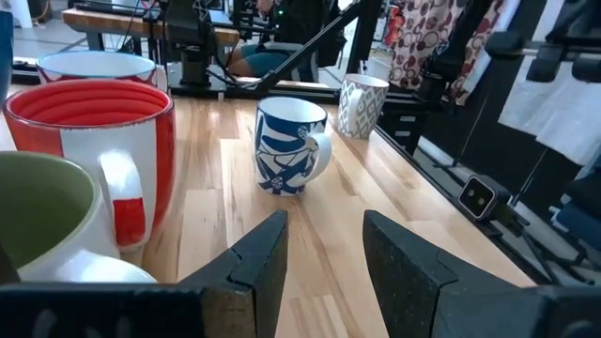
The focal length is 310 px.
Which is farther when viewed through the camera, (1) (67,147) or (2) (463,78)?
(2) (463,78)

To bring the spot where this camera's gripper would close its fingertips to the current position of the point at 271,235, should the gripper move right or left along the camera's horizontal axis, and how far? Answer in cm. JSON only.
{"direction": "left", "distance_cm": 1.8}

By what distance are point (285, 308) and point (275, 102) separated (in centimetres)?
23.2

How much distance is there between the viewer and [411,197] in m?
0.433

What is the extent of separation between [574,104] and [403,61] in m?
1.327

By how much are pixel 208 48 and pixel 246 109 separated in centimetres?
14.2

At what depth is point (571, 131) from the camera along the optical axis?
1629 mm

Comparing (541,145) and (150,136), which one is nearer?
(150,136)

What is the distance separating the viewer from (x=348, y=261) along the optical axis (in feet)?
1.009

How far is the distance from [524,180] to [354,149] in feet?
6.271

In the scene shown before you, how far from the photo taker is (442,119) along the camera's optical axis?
255.1cm

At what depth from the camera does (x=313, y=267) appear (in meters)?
0.294

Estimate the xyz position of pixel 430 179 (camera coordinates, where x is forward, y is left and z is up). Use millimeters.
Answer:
(484, -204, -13)

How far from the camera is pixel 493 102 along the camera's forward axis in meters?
2.083

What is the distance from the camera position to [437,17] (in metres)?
2.253

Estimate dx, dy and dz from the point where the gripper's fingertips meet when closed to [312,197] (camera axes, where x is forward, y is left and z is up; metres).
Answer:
(0.286, -0.003, -0.015)

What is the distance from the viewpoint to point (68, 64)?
0.771 feet

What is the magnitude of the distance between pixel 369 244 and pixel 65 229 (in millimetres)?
164

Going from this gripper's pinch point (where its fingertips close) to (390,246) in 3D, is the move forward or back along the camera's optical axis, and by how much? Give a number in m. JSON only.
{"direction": "back", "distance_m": 0.028}

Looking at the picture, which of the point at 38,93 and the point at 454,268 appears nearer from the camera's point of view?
the point at 454,268

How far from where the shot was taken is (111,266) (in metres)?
0.116

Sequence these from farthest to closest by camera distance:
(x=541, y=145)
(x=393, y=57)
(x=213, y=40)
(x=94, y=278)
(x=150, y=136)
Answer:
(x=393, y=57) → (x=541, y=145) → (x=213, y=40) → (x=150, y=136) → (x=94, y=278)

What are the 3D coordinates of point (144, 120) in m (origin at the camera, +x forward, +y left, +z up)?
(0.172, 0.090, 0.029)

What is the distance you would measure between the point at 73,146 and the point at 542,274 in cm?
43.3

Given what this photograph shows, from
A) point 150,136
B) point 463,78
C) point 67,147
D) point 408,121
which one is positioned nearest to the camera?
point 67,147

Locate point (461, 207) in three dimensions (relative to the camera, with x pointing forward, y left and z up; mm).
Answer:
(415, -218, -50)

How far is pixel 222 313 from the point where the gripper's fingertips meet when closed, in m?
0.073
